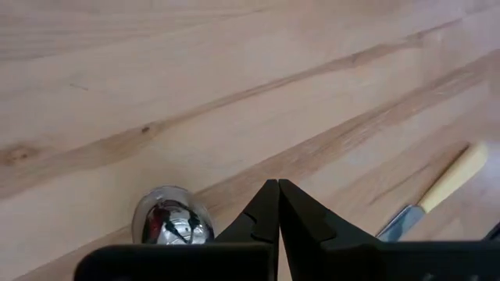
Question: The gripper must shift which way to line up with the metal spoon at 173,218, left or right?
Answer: left

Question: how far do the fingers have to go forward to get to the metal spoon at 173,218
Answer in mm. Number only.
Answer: 7

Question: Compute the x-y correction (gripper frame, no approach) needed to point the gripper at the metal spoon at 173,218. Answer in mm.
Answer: left: 49 / down: 22

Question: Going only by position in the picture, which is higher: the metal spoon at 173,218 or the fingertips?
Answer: the fingertips

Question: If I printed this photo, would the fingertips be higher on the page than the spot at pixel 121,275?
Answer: yes

